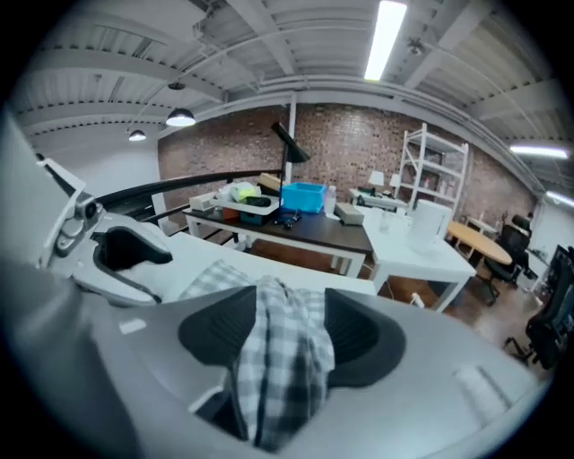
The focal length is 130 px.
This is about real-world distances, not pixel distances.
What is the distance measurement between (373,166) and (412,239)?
224.4 centimetres

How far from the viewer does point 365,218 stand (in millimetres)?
849

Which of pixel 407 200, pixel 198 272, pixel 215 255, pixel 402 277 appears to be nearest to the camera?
pixel 198 272

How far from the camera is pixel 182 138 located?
3278 mm

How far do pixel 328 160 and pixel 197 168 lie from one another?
3674 mm

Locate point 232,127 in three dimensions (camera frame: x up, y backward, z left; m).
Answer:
(2.303, -2.717, 1.333)

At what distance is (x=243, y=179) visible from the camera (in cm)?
312.1

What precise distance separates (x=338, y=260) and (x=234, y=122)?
141.53 inches

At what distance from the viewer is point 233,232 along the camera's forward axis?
63.25 inches

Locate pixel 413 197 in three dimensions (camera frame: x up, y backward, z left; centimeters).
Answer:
(38.7, -157.8, -186.1)

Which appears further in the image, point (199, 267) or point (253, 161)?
point (253, 161)

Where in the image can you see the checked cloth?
[282,377]

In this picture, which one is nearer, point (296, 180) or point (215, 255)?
point (215, 255)

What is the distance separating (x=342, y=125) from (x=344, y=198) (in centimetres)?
140.9

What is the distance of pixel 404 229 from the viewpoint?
69.7cm

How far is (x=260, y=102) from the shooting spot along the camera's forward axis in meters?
2.29

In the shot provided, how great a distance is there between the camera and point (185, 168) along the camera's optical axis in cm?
364.9

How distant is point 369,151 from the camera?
6.867ft
